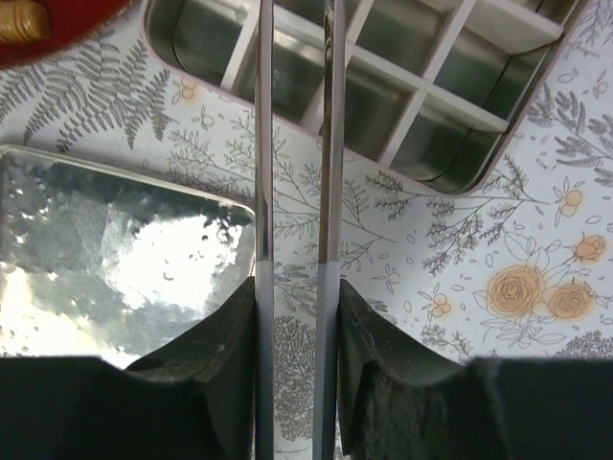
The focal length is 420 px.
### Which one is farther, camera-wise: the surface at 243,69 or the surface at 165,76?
surface at 165,76

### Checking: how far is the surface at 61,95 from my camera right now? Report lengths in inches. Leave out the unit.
9.7

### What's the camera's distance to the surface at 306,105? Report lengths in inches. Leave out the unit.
9.8

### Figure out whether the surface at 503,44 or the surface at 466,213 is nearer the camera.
surface at 503,44

